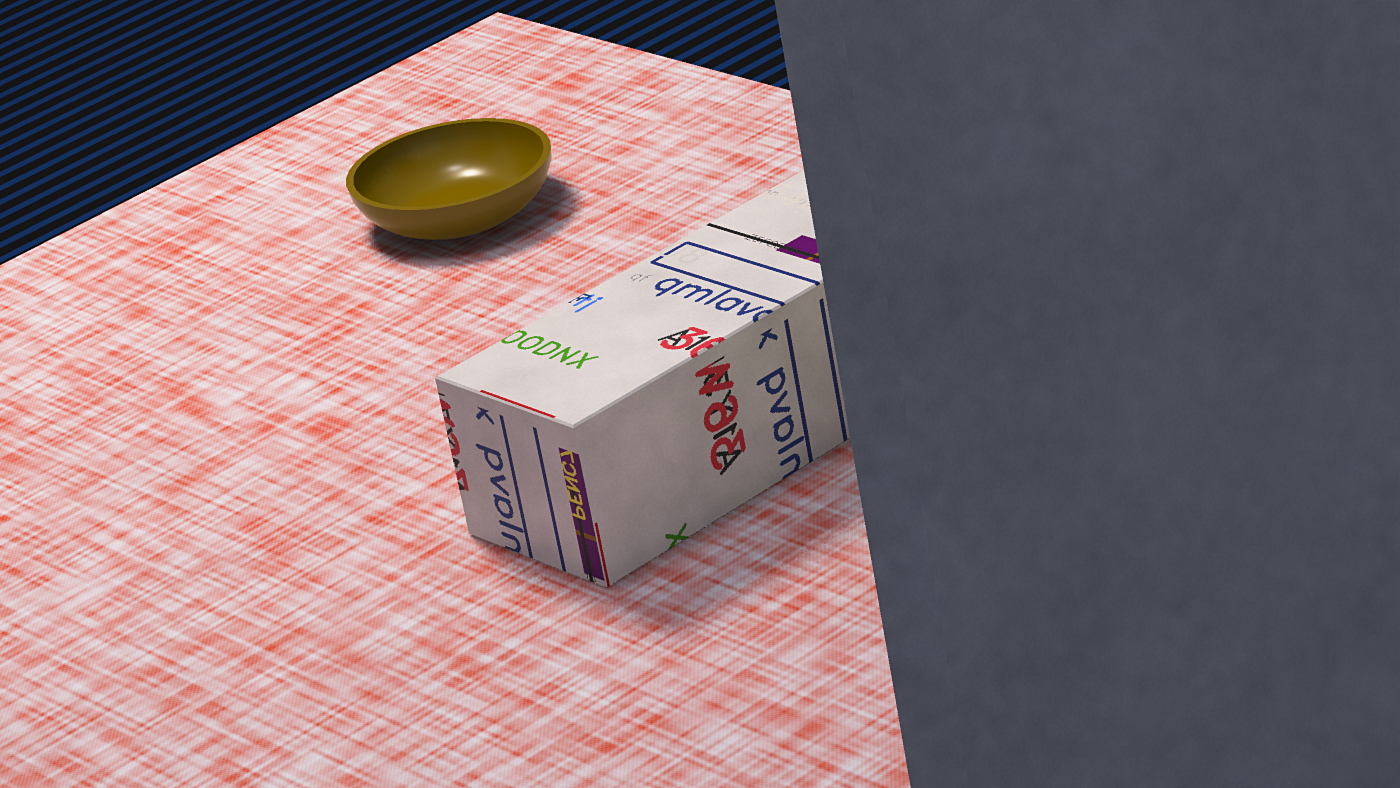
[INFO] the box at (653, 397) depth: 1.53m.
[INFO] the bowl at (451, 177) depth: 1.85m.
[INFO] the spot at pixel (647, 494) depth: 1.54m.
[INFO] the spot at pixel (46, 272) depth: 1.85m.
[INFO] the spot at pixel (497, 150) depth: 1.85m.
